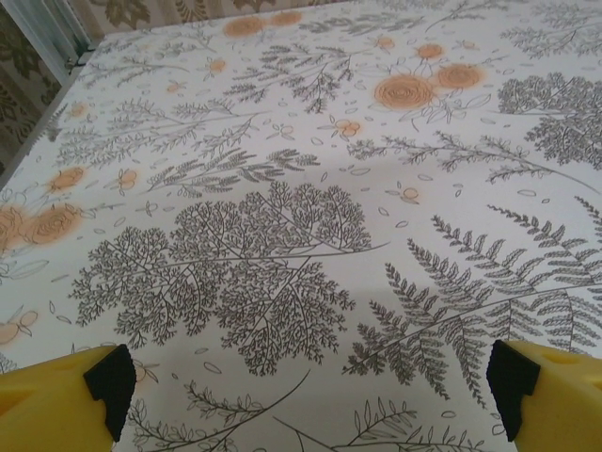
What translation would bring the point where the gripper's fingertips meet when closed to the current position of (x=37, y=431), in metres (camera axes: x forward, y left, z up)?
(-0.031, 0.048, -0.001)

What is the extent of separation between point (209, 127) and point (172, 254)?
0.105 meters

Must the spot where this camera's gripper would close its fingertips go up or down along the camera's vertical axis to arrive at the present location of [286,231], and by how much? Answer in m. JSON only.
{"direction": "up", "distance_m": 0.032}

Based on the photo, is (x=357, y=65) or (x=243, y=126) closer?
(x=243, y=126)

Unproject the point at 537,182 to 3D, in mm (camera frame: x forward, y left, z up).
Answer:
(192, -124, 23)

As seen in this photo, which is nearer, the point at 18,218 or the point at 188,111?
the point at 18,218

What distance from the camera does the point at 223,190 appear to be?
21.8 centimetres

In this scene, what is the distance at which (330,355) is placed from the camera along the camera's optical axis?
0.153 metres

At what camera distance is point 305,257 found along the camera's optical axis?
0.600 ft

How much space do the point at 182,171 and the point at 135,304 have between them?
9.1cm

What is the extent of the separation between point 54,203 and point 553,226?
28.5cm

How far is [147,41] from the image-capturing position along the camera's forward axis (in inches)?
13.83

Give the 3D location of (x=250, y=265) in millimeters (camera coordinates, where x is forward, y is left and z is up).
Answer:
(185, 27, -19)

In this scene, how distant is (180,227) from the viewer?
8.09 inches

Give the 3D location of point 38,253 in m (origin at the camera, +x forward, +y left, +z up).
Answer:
(0.207, 0.152, -0.016)

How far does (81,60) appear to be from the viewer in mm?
385

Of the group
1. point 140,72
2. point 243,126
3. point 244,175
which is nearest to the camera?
point 244,175

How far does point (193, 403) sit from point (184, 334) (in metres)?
0.031

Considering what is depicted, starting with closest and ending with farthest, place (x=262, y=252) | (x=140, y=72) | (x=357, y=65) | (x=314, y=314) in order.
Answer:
(x=314, y=314) → (x=262, y=252) → (x=357, y=65) → (x=140, y=72)

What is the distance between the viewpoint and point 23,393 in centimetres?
7.1

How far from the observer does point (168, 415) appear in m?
0.147

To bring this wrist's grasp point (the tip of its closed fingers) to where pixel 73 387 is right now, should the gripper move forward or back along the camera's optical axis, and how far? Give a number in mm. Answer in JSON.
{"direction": "back", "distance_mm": 21}

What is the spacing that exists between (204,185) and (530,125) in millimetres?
200

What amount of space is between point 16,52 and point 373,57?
354 mm

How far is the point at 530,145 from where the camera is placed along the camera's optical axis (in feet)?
0.684

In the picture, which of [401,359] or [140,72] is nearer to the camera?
[401,359]

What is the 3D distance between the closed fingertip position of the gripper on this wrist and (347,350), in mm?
64
